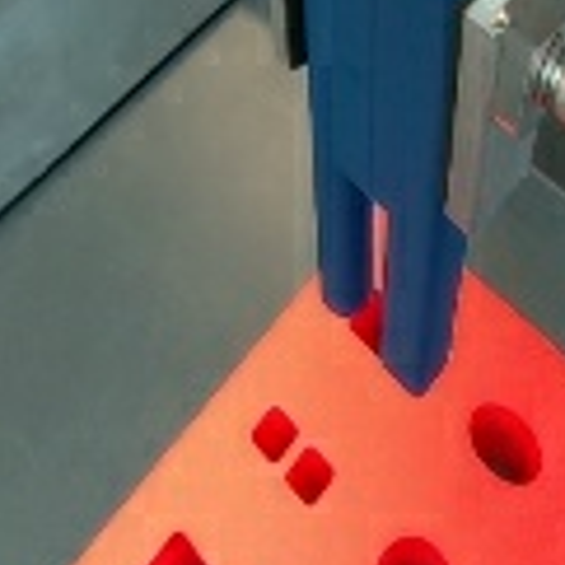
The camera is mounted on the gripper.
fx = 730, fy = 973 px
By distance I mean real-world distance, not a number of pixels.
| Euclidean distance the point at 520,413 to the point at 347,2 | 25.6 centimetres. |
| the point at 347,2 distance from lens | 12.7 centimetres. |
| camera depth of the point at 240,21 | 56.3 centimetres. |
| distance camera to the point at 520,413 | 34.5 centimetres. |
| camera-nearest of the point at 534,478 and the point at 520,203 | The point at 534,478. |
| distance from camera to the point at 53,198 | 51.5 centimetres. |
